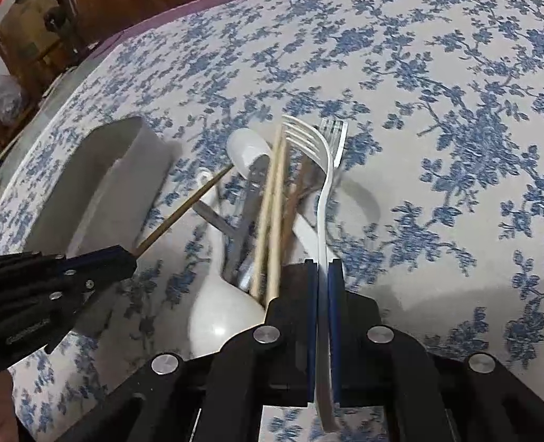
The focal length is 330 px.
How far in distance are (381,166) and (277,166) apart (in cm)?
7.6

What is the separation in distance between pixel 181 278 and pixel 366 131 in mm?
184

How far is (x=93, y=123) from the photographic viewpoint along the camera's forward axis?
1.571 feet

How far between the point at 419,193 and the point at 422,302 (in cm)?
7.6

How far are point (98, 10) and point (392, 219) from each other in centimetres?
204.8

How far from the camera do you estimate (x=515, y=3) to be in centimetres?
27.1

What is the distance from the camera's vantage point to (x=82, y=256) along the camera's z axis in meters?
0.184

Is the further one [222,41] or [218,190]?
[222,41]

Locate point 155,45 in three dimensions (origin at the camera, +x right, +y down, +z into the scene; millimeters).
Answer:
(-264, -364, 596)

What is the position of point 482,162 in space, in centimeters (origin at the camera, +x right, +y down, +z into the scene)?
(14.6, -3.9, 19.0)

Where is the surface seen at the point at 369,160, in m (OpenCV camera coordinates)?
(0.072, -0.045, 0.229)

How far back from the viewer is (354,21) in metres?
0.352

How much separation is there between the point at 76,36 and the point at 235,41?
1.794 metres

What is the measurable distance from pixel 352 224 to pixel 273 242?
0.173 ft

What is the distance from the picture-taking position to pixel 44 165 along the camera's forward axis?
1.646 ft

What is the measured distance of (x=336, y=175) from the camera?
9.18 inches

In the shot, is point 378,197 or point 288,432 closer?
point 288,432

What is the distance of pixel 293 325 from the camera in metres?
0.088

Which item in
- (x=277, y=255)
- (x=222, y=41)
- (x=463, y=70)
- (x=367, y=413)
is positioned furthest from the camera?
(x=222, y=41)

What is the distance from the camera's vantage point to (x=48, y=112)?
717 millimetres

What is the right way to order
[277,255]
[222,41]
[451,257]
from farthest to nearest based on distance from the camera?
[222,41], [277,255], [451,257]

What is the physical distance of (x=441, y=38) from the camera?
0.276 meters
